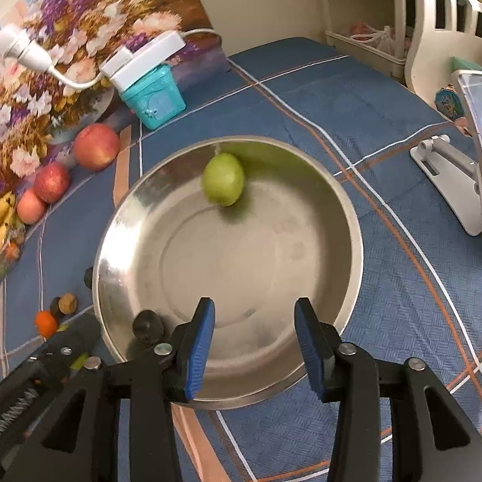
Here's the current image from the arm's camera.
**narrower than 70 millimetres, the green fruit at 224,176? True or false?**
True.

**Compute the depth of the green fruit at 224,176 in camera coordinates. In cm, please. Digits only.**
20.5

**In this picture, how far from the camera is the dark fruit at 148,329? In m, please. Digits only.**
0.174

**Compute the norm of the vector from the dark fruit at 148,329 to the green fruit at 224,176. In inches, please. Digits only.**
5.8

